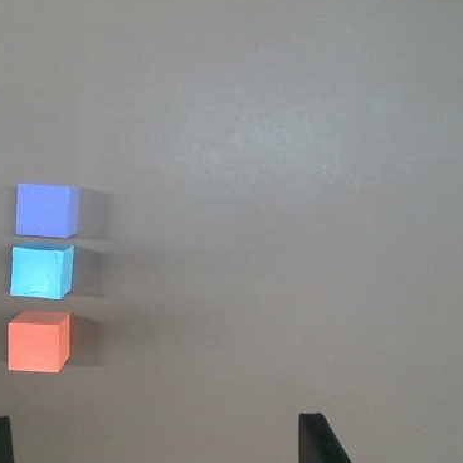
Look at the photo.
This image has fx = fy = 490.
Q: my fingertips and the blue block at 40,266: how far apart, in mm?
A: Roughly 443 millimeters
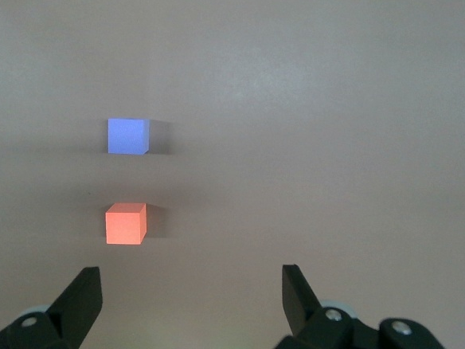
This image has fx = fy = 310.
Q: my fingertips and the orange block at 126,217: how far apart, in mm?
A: Roughly 417 millimeters
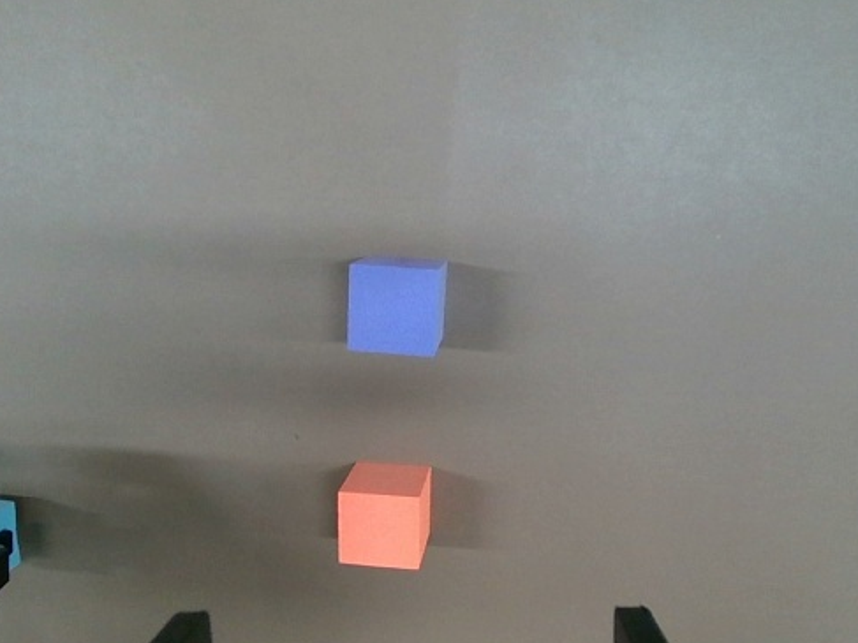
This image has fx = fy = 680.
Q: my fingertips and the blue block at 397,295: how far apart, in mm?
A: Roughly 313 millimeters
